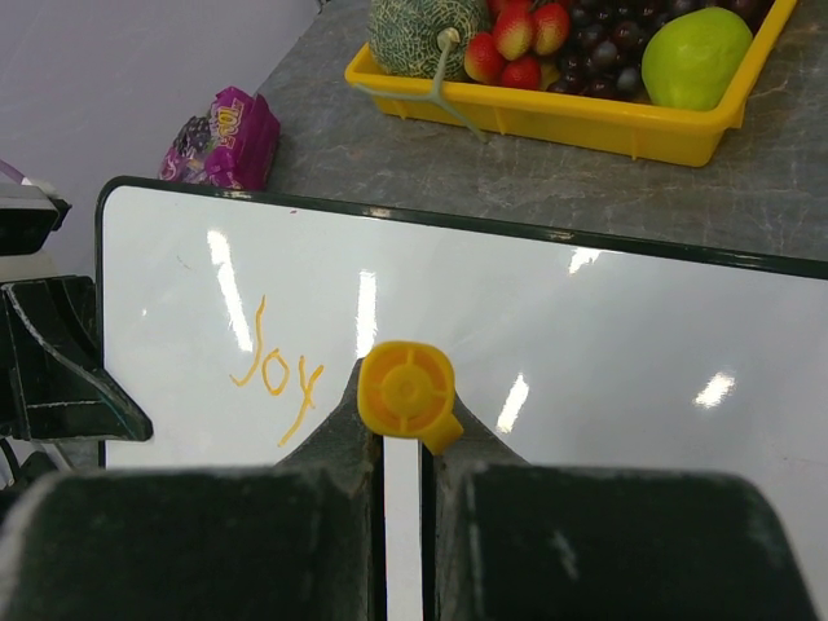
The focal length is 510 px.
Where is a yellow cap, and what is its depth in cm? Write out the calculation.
Location: (406, 378)
Edge pixels: (357, 397), (453, 397)
Size in the image = 453 − 357 = 96 px
Real size ≈ 1.6 cm
Distance from the camera = focal length × real size / size in the image = 510 × 1.6 / 96 = 8.5 cm
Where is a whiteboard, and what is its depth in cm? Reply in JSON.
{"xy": [597, 356], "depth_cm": 19.0}
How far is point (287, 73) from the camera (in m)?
0.71
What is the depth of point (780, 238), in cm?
33.8
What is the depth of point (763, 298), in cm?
16.4
